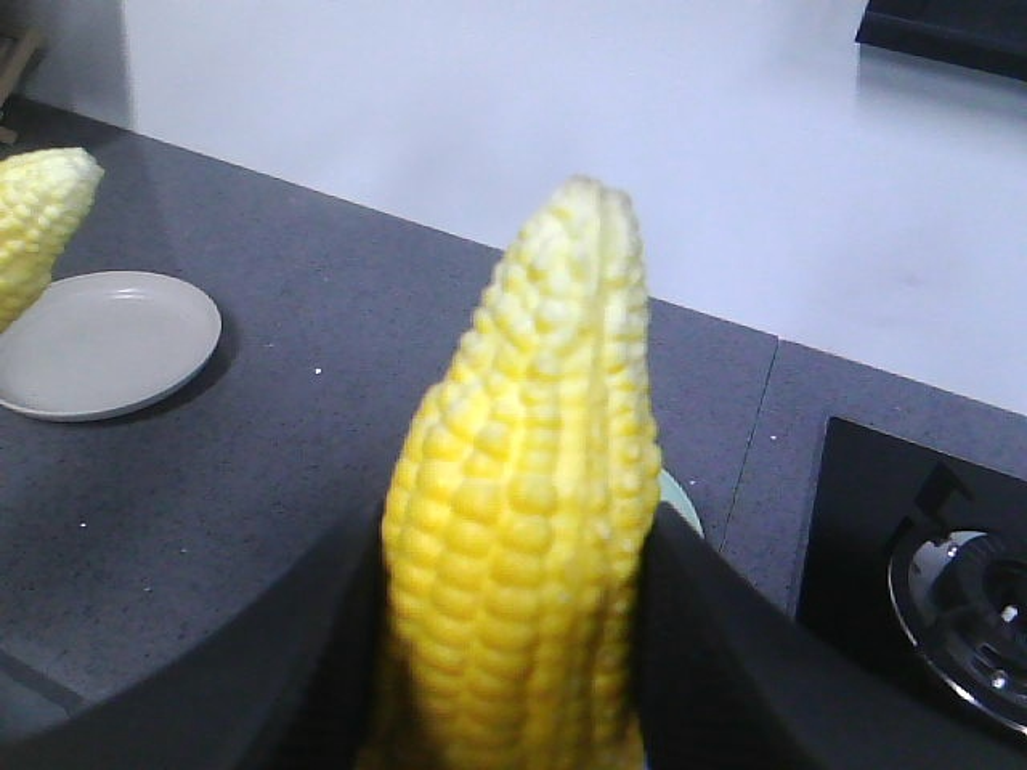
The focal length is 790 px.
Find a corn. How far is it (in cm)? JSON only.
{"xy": [525, 488], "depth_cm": 9.2}
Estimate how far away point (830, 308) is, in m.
0.807
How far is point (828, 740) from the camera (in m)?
0.064
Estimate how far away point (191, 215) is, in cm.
92.0
